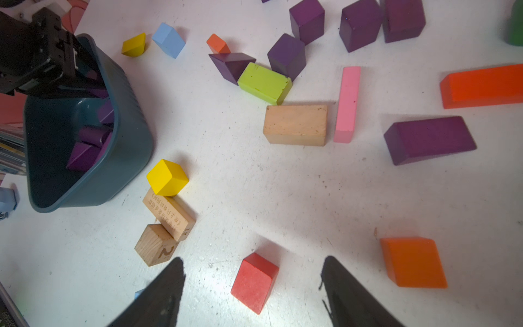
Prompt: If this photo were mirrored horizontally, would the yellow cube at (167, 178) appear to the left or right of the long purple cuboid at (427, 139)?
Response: Right.

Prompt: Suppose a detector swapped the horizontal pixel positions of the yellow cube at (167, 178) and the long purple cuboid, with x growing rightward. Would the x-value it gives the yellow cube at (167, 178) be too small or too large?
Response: Too large.

